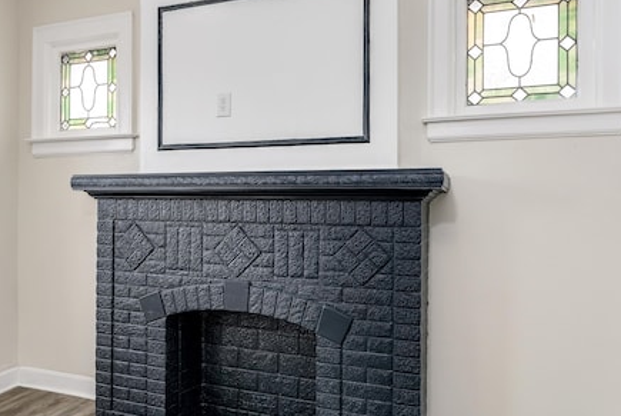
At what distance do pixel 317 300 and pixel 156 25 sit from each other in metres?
1.65

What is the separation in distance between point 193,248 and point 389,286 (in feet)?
3.02

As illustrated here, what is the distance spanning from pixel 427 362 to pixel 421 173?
89cm

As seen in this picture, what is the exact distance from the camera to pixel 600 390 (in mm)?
2289

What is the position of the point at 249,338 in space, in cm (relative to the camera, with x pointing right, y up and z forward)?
(-31, -65, 270)

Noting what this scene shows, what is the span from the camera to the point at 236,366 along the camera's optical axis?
108 inches

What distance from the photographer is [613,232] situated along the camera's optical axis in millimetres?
2242

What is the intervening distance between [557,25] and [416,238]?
108 cm

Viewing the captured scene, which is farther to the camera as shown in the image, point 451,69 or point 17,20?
point 17,20

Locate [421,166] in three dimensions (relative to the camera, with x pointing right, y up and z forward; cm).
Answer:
(49, 19, 242)

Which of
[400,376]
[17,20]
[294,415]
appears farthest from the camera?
[17,20]

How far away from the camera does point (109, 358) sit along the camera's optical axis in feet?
8.82

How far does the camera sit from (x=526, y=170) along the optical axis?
7.59 feet

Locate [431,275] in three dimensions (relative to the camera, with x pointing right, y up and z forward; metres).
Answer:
(0.53, -0.29, 2.46)

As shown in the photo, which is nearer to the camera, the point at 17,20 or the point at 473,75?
the point at 473,75

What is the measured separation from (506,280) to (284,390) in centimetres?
114

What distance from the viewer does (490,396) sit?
7.90ft

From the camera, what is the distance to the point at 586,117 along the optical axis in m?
2.21

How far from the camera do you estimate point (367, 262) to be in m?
2.26

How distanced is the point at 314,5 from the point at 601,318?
1783 mm

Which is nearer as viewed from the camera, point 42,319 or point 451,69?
point 451,69

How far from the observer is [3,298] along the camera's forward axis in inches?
122

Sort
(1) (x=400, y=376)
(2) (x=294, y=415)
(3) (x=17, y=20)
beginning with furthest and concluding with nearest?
(3) (x=17, y=20) > (2) (x=294, y=415) > (1) (x=400, y=376)
